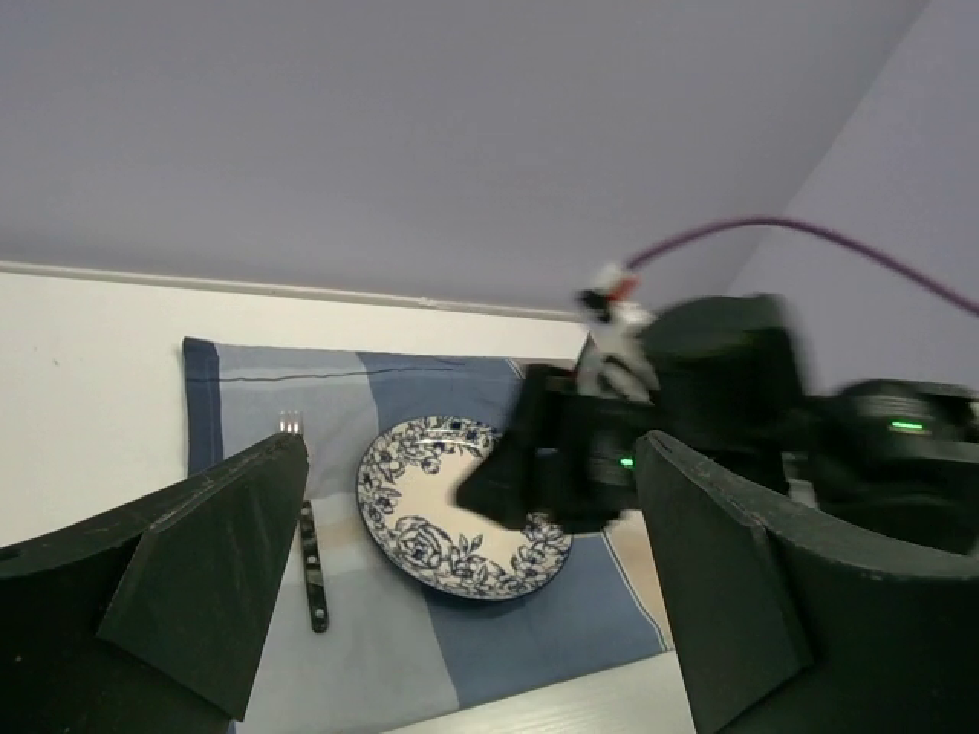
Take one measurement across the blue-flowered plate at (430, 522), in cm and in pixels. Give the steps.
Physical size ≈ 20.6 cm
Edge pixels: (395, 426), (512, 598)
Apparent size = √((512 - 395)² + (598 - 426)²) = 208 px
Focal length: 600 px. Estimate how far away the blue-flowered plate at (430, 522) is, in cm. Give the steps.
Distance = focal length · physical size / apparent size = 600 · 20.6 / 208 = 59.4 cm
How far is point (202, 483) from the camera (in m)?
0.11
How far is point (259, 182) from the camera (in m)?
0.67
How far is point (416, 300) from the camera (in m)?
0.84
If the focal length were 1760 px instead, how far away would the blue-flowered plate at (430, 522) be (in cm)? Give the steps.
Distance = focal length · physical size / apparent size = 1760 · 20.6 / 208 = 174.3 cm
